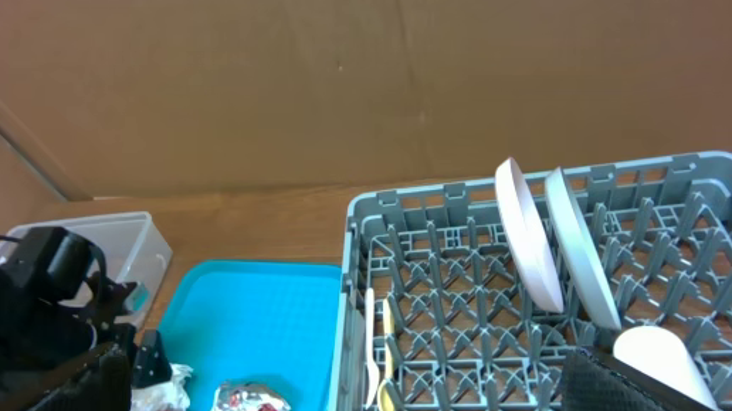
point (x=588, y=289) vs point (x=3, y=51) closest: point (x=588, y=289)
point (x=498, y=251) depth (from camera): 66.2 centimetres
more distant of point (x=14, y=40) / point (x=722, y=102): point (x=14, y=40)
